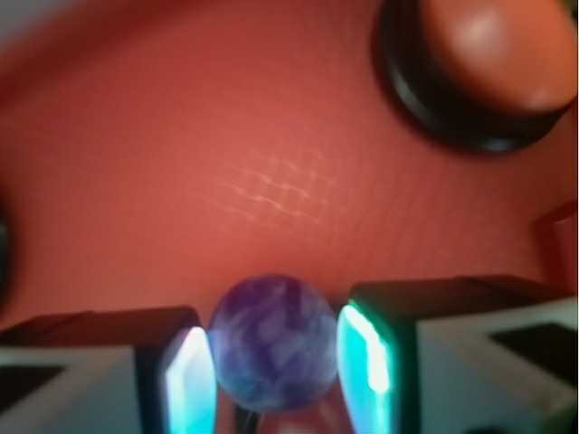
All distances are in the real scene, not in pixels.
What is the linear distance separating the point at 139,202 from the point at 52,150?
0.045 meters

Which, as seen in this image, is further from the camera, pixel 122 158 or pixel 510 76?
pixel 122 158

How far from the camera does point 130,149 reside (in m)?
0.119

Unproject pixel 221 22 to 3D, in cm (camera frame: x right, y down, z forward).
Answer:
(-2.2, -8.2, 11.9)

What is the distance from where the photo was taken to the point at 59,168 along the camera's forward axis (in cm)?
12.0

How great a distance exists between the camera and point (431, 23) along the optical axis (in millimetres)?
89

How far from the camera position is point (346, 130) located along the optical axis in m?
0.119

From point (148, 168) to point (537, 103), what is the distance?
14.2 cm

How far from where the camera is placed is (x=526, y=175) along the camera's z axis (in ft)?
0.391

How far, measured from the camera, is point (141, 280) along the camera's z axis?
0.391 ft

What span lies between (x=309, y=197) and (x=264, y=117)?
3.7cm

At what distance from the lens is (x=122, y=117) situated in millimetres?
119

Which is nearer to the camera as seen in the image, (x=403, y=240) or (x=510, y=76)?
(x=510, y=76)

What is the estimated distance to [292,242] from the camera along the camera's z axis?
0.118 m

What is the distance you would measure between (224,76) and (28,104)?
87 millimetres

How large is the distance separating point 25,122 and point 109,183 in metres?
0.049

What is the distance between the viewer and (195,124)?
119 millimetres

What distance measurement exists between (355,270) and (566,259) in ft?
0.283

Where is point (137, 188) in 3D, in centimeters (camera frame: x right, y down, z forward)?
(-5.5, -1.3, 11.9)

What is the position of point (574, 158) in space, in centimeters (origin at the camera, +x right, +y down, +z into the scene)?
(13.6, -2.9, 12.0)
